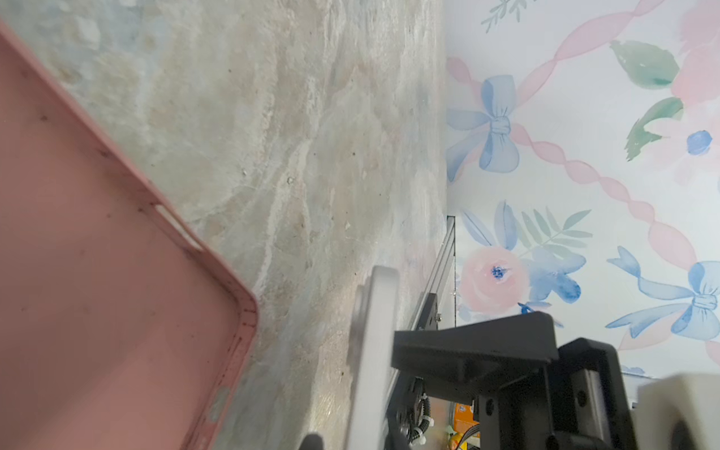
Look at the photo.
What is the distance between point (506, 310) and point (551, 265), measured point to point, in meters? 0.124 meters
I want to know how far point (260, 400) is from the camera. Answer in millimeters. 169 millimeters
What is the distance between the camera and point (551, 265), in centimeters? 66.6 centimeters
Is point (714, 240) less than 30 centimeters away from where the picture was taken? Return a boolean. False
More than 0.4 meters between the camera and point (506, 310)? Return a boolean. True
